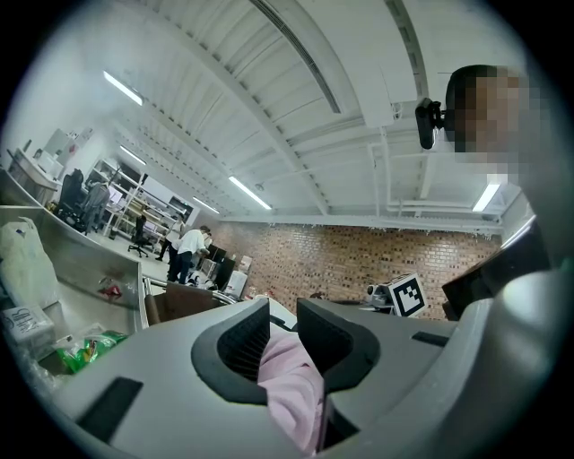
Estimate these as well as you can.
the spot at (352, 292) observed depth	1.9 m
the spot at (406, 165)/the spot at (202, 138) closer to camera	the spot at (406, 165)
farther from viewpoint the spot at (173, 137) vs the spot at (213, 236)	the spot at (213, 236)
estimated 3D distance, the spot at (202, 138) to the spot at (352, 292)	3.9 m
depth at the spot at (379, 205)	2.3 m
